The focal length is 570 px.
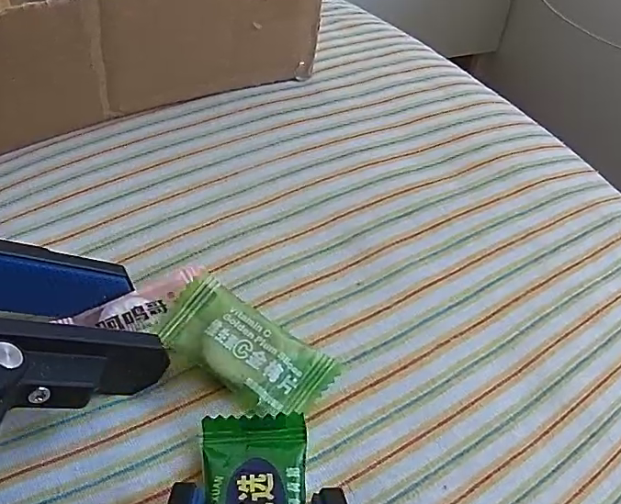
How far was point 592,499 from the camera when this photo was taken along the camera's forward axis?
0.414 feet

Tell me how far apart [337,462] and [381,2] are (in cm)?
47.7

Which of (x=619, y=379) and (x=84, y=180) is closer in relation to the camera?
(x=619, y=379)

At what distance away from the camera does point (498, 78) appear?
654mm

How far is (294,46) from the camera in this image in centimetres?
24.0

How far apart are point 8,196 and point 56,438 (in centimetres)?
10.0

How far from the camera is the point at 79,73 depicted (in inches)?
7.55

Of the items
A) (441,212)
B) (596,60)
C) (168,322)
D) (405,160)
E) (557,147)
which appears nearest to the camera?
(168,322)

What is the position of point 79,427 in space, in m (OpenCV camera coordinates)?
(-0.056, 0.041, 0.124)

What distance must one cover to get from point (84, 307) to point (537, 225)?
15.8 cm

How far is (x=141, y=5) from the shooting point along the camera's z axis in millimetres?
185

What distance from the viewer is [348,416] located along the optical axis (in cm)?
13.7

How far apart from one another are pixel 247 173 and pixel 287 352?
0.080 m

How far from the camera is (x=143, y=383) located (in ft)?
0.437

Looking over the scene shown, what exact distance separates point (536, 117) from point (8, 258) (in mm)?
626

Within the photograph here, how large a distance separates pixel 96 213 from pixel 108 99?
0.187 feet

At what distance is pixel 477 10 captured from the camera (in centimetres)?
57.8

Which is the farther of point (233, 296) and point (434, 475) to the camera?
point (233, 296)

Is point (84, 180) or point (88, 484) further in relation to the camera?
point (84, 180)

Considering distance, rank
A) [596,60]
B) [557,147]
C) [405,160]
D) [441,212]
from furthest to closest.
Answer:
[596,60] > [557,147] > [405,160] > [441,212]

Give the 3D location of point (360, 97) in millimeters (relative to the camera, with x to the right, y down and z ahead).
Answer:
(23, -70, 250)

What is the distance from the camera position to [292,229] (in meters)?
0.182

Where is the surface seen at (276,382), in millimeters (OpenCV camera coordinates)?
(-8, 32, 137)
